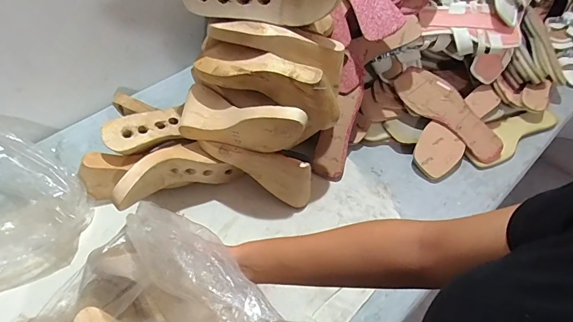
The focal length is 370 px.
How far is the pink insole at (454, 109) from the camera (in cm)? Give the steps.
Opposite edges: (399, 75), (502, 150)
Real span ~ 24.8 cm
Span in the image = sqrt((502 - 399)**2 + (150 - 75)**2) = 127 px
Distance from the camera = focal length * real span / span in the image = 370 * 24.8 / 127 = 72.3 cm
